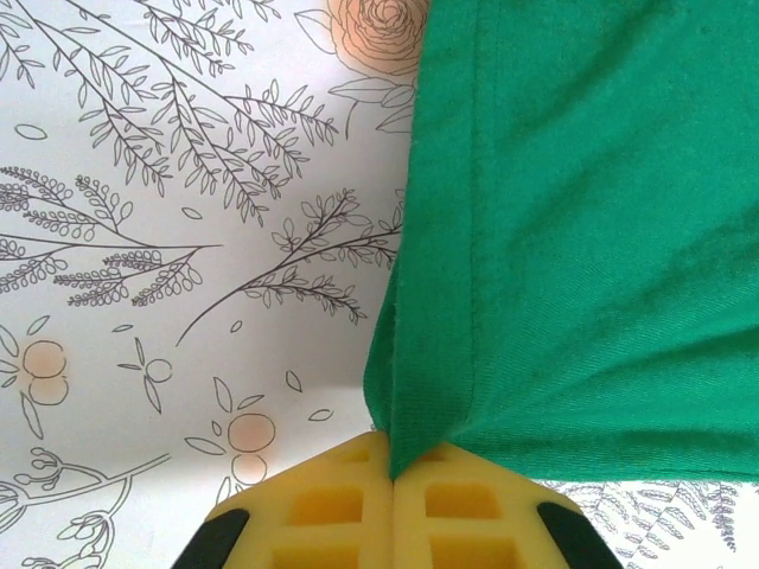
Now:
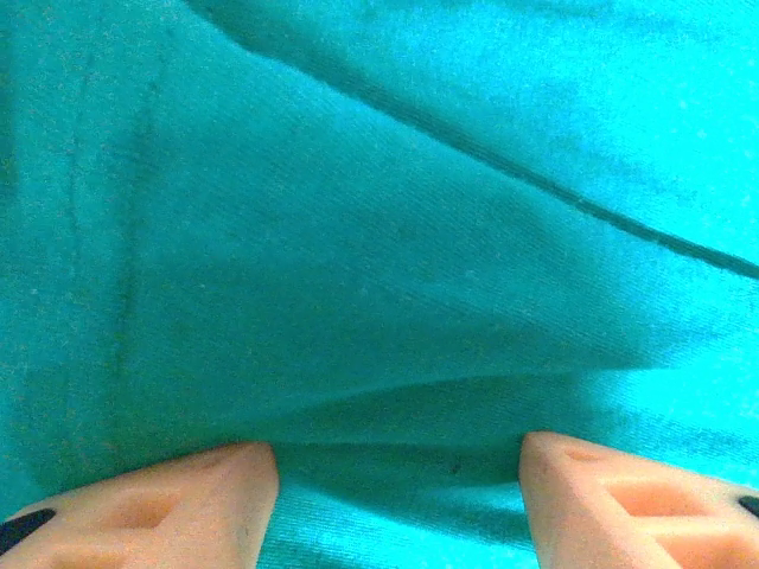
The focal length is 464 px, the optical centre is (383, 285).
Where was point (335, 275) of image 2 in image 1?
out of view
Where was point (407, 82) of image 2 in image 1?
out of view
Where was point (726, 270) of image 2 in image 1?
out of view
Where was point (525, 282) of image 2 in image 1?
out of view
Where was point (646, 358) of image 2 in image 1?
out of view
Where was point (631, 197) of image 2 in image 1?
out of view
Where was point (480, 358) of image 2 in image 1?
out of view
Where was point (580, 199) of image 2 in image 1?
out of view
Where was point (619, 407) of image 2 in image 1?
out of view
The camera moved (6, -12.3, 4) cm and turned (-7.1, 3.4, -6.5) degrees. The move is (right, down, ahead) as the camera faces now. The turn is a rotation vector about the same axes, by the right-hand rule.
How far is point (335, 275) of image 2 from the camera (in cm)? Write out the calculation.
Same point in image 1: out of view, so can't triangulate
Depth by eye ≈ 8.4 cm
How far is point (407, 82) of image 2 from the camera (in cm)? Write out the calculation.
Same point in image 1: out of view, so can't triangulate
Depth by eye ≈ 8.0 cm
